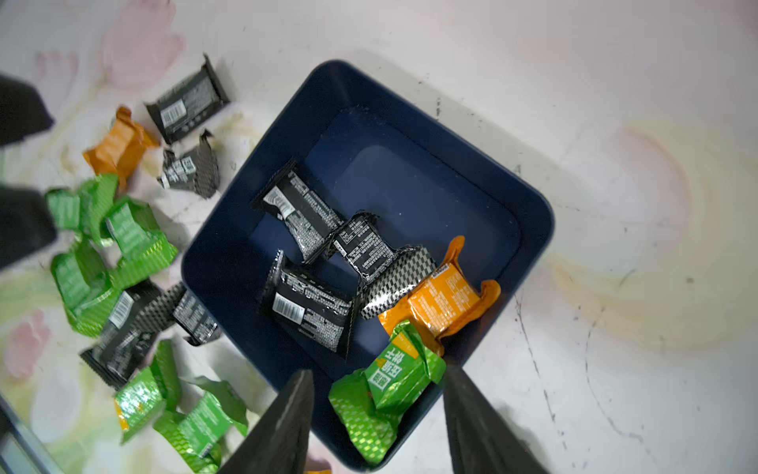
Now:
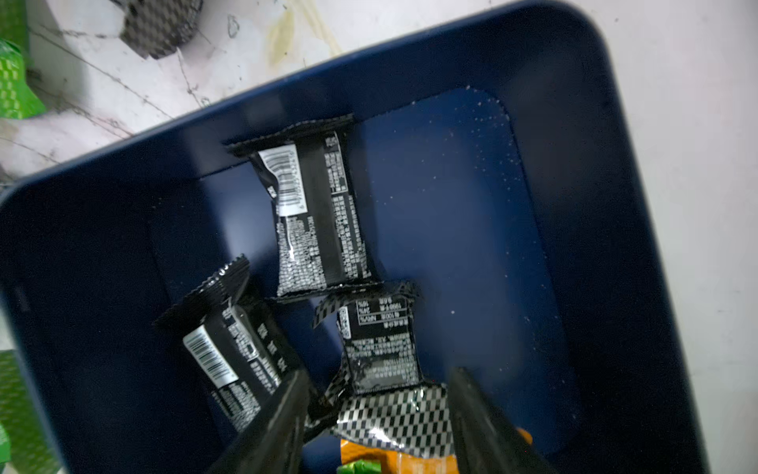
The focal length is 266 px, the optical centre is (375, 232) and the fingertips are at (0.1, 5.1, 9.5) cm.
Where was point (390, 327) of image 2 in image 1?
[361, 234]
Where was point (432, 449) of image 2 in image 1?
[419, 281]
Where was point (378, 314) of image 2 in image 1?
[352, 232]
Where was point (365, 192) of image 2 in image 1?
[321, 188]
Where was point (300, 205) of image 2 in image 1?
[290, 208]
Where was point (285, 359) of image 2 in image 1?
[323, 286]
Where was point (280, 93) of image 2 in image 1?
[257, 166]
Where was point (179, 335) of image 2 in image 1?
[270, 310]
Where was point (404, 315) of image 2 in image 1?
[365, 224]
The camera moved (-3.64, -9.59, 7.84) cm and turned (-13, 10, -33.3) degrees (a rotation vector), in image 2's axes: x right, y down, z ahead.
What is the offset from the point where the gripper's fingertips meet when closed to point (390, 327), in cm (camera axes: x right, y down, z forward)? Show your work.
Match in image 1: (361, 234)
Lens distortion: small
With the camera's turn undone = (361, 234) rotated by (13, -10, 33.3) degrees = (334, 153)
Parallax in y = 153 - 327 = -174 px
Pixels from centre = 153 - 232 = -79 px
Depth = (focal length × move down - pixels from centre × move ahead) / parallax = (266 × (-9.59) - (-79) × 7.84) / (-174) = (-2550.94 - (-619.36)) / (-174) = -1931.58 / (-174) = 11.1 cm
Right of the camera ≈ 0.6 cm
Down from the camera ≈ 3.7 cm
From the fingertips = (right, down, depth) - fingertips = (0.6, 3.7, 11.1) - (0.1, 5.1, 9.5) = (0.5, -1.4, 1.6) cm
Would closing now pinch that exact spot? no
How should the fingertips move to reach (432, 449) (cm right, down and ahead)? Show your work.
Match in image 1: (419, 281)
Lens distortion: small
With the camera's turn undone = (419, 281) rotated by (13, -10, 33.3) degrees = (358, 226)
Parallax in y = 226 - 449 = -223 px
Pixels from centre = 226 - 232 = -6 px
Depth = (focal length × move down - pixels from centre × move ahead) / parallax = (266 × (-9.59) - (-6) × 7.84) / (-223) = (-2550.94 - (-47.04)) / (-223) = -2503.9 / (-223) = 11.2 cm
Right of the camera ≈ 2.4 cm
Down from the camera ≈ 8.5 cm
From the fingertips = (right, down, depth) - fingertips = (2.4, 8.5, 11.2) - (0.1, 5.1, 9.5) = (2.3, 3.4, 1.7) cm
Would closing now pinch that exact spot? no
